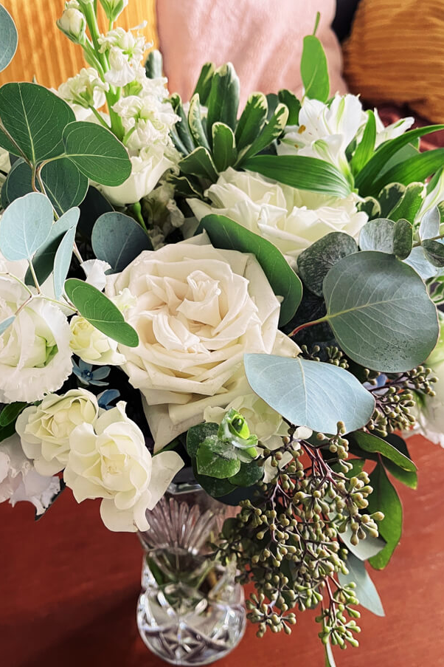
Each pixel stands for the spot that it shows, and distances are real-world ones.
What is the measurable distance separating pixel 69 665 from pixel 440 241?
1.60 feet

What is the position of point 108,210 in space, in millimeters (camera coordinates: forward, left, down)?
(457, 78, -85)

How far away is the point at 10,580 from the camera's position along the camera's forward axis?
2.21 feet

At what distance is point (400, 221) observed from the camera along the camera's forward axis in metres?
0.40

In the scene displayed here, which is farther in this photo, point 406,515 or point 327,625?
point 406,515

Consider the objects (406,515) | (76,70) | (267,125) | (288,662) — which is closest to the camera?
(267,125)

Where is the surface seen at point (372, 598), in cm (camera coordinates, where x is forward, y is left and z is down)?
(53, -12, 21)

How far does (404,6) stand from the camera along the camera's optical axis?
5.24 ft

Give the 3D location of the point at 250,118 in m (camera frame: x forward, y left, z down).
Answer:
(0.49, -0.02, -0.16)

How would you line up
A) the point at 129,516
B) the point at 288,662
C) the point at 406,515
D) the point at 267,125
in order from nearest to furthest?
the point at 129,516 < the point at 267,125 < the point at 288,662 < the point at 406,515

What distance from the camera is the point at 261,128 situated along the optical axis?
0.50m

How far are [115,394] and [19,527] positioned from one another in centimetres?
40

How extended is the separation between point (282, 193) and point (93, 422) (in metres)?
0.20

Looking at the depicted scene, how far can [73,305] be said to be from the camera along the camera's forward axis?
0.34 m

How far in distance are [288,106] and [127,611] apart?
0.49 meters

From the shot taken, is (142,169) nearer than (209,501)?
Yes

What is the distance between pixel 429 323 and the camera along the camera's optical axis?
0.39 meters

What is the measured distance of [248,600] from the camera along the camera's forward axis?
17.3 inches

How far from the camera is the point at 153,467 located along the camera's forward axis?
39 centimetres

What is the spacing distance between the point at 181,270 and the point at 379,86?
1425 mm

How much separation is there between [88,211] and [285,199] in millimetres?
138

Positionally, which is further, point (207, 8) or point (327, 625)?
point (207, 8)

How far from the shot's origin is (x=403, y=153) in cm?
51
